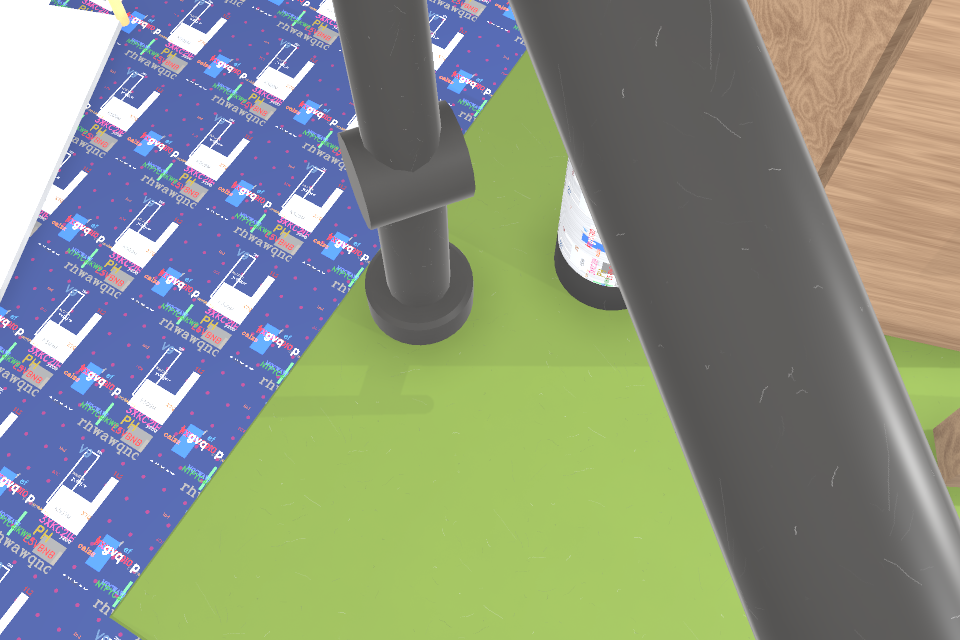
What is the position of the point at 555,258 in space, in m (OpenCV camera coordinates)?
(0.059, -0.048, 0.797)

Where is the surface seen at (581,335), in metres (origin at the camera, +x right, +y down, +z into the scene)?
(0.078, 0.012, 0.781)

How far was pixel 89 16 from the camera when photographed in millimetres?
1683

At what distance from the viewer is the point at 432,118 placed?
1.888 feet

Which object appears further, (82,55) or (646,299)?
(82,55)

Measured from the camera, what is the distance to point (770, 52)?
25.46 inches

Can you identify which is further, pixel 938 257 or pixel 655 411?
pixel 655 411

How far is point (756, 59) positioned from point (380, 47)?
33.6cm

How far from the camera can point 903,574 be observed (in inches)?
7.56

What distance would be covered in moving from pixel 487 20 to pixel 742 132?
157.1cm

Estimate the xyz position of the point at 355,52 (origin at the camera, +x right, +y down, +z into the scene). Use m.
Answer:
(-0.064, -0.138, 0.522)

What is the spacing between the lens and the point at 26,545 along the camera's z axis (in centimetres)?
132.3

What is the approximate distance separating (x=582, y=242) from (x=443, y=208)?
117 millimetres

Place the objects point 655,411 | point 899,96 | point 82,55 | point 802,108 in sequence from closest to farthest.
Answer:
point 899,96 → point 802,108 → point 655,411 → point 82,55

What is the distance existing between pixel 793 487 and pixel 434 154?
0.431m

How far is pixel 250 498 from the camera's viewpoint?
726 millimetres

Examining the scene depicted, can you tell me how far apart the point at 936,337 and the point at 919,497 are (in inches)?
24.55

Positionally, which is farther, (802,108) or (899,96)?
(802,108)

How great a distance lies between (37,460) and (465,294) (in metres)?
0.876

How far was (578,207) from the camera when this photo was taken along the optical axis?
68.9 centimetres

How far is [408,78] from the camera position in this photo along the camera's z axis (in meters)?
0.537

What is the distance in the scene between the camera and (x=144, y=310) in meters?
1.469

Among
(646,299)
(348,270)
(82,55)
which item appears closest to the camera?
(646,299)
